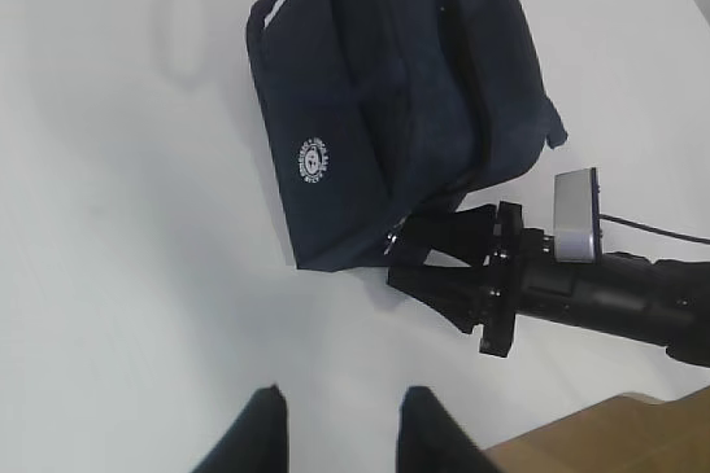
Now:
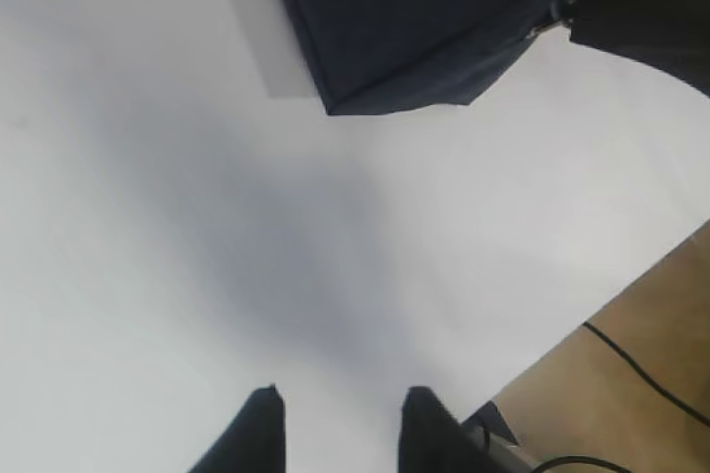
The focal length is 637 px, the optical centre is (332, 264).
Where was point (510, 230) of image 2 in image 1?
[423, 353]
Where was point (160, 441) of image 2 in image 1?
[108, 435]
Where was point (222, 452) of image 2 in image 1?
on the gripper
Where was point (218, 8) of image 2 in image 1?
[236, 157]
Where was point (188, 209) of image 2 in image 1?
[179, 275]
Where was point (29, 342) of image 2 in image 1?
[39, 335]
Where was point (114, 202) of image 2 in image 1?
[129, 258]
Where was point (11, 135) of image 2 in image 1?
[75, 200]
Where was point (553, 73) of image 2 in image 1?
hidden
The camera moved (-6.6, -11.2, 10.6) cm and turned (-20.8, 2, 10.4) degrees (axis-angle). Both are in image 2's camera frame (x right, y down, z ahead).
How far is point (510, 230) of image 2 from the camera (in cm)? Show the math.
In image 1: (423, 353)
Lens distortion: small
With the camera's turn undone = (423, 353) rotated by (20.8, -2, -10.4) degrees = (395, 104)
Shift in y = 104 - 230 = -126 px
Pixels from centre = 104 - 264 = -160 px
Depth = (focal length · move down - pixels from centre · move ahead) / shift = (637 · (-11.2) - (-160) · 10.6) / (-126) = (-7134.4 - (-1696)) / (-126) = -5438.4 / (-126) = 43.2 cm
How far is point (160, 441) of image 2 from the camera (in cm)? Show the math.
In image 1: (108, 435)
Lens distortion: small
With the camera's turn undone = (108, 435) rotated by (20.8, -2, -10.4) degrees = (105, 240)
Shift in y = 240 - 441 = -201 px
Pixels from centre = 240 - 264 = -24 px
Depth = (focal length · move down - pixels from centre · move ahead) / shift = (637 · (-11.2) - (-24) · 10.6) / (-201) = (-7134.4 - (-254.4)) / (-201) = -6880 / (-201) = 34.2 cm
